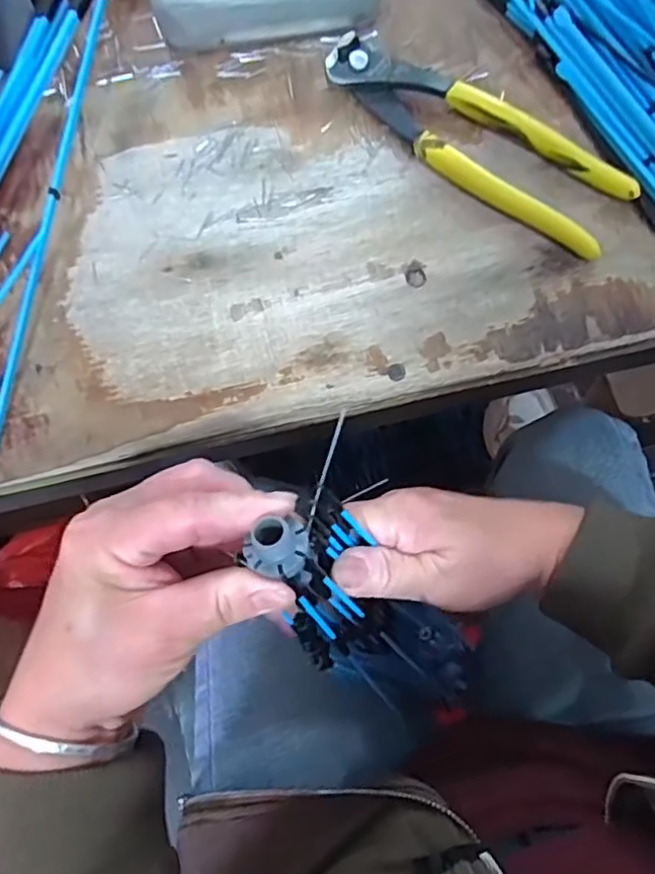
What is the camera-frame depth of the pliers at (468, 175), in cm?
31.5
